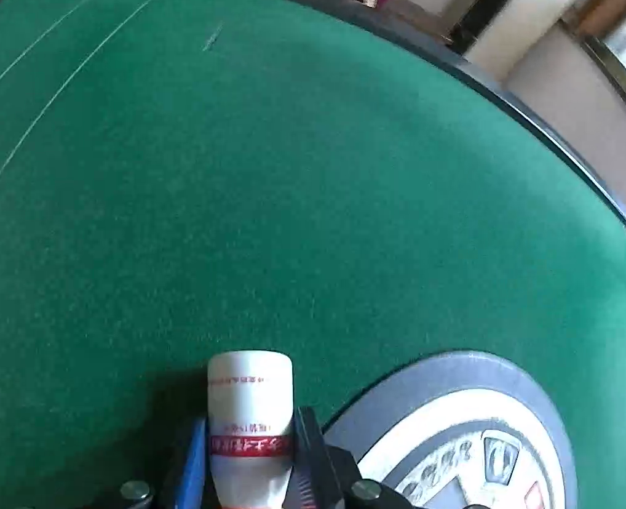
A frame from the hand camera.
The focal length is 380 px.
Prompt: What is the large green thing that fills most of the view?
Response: It is a table with a green felt-like top.

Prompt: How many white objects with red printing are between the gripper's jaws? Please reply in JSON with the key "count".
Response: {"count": 1}

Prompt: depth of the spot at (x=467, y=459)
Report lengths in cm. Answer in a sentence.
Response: From the lens, the spot at (x=467, y=459) is about 15.5 cm away.

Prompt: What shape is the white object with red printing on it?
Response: Roughly cylindrical

